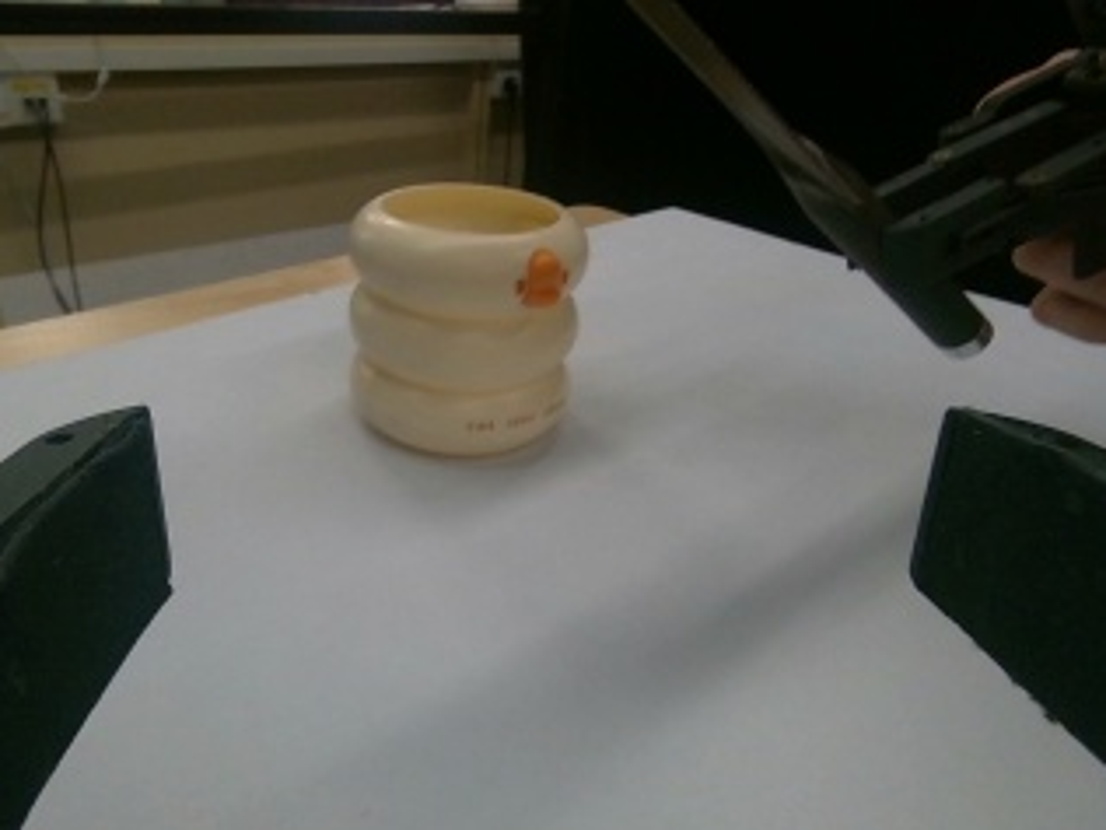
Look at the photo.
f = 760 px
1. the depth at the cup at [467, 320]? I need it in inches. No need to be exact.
About 12 in.
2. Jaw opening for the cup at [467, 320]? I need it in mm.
About 96 mm.
